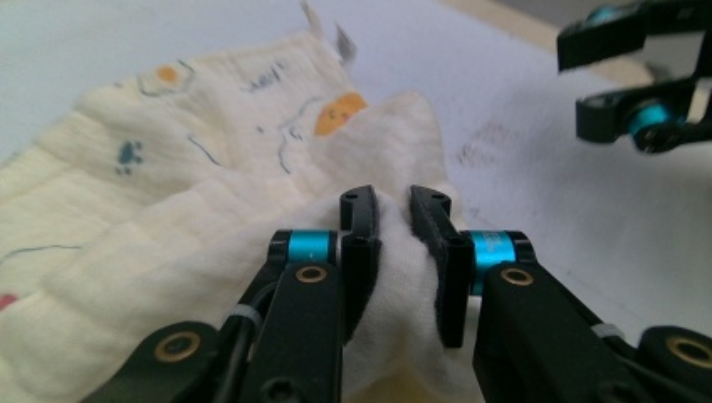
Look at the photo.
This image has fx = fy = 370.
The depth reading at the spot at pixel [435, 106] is 0.221 meters.
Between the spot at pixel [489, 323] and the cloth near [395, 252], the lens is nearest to the spot at pixel [489, 323].
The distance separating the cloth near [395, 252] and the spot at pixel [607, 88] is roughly 0.260 meters.
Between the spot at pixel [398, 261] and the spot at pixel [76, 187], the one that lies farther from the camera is the spot at pixel [76, 187].
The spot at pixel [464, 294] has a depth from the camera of 0.080 meters.
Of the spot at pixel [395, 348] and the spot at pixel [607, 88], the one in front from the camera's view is the spot at pixel [395, 348].
